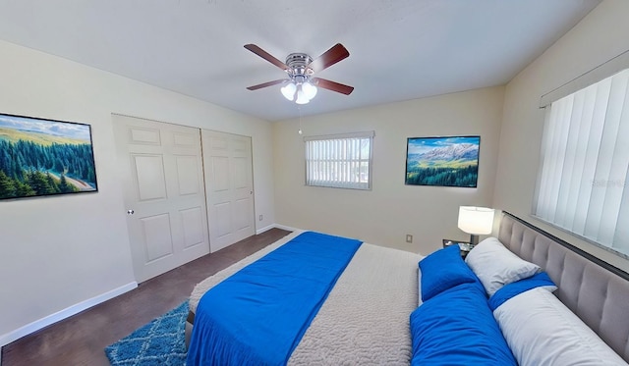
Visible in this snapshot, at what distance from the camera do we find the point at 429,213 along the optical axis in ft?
9.36

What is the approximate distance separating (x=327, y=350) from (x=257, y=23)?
1.97 metres

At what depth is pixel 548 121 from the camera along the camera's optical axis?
5.12 feet

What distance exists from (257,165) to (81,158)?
7.61ft

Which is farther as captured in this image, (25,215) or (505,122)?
(505,122)

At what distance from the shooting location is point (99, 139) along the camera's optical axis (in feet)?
6.66

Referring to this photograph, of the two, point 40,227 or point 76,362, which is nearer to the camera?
point 76,362

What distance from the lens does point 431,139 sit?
8.92 ft

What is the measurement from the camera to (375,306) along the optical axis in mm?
1261

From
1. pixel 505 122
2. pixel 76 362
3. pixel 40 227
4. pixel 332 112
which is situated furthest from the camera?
pixel 332 112

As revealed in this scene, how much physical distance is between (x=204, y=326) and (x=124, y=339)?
1069 mm

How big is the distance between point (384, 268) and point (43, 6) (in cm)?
291

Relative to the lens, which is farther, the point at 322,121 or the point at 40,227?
the point at 322,121

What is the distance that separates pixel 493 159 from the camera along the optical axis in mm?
2445

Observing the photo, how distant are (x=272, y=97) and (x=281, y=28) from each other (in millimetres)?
1372

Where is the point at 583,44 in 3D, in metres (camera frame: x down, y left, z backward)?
(-0.88, -1.70, -1.26)

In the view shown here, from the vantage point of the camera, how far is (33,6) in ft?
3.92

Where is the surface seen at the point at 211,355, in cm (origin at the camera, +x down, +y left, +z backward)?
(99, 59, -114)

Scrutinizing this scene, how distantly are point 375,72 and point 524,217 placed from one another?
194 centimetres

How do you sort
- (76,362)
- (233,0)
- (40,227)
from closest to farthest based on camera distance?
1. (233,0)
2. (76,362)
3. (40,227)

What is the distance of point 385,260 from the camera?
1.85 m

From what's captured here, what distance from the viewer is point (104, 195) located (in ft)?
6.85

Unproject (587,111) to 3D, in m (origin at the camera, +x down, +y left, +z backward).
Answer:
(-0.44, -1.66, -1.21)
